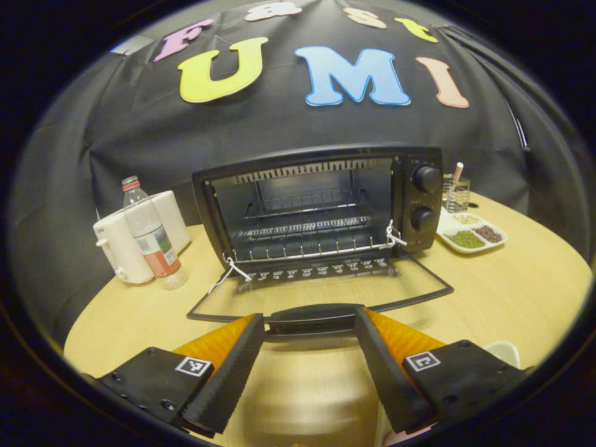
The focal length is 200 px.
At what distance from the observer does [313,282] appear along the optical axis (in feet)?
0.917

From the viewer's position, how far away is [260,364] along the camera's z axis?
15.4 centimetres

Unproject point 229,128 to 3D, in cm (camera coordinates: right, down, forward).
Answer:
(-20.9, -32.7, 51.2)

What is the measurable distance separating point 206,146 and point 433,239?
0.645 m

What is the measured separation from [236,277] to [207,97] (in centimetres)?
59.8

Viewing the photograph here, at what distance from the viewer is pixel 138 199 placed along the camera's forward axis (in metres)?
0.248

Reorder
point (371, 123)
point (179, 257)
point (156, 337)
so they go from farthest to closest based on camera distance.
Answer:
point (371, 123)
point (179, 257)
point (156, 337)

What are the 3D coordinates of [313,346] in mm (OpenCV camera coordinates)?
(15, 146, 172)

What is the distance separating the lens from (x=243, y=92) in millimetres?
463

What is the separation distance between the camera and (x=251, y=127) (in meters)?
0.517

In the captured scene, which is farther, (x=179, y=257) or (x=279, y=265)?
(x=179, y=257)

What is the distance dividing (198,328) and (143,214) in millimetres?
220

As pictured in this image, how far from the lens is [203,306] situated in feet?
0.833

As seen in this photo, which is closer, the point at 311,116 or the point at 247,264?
the point at 247,264

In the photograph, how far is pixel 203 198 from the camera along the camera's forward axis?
25.1cm

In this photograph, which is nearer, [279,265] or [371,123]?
[279,265]

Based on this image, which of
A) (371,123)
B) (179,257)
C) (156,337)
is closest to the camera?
(156,337)

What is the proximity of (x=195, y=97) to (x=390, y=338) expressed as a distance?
753mm

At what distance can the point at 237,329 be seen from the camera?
112mm

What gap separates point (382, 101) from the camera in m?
0.464

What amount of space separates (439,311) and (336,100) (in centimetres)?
62.0

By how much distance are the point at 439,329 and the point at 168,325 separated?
1.201 ft

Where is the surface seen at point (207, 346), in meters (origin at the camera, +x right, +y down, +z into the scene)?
(-0.052, 0.080, 0.084)
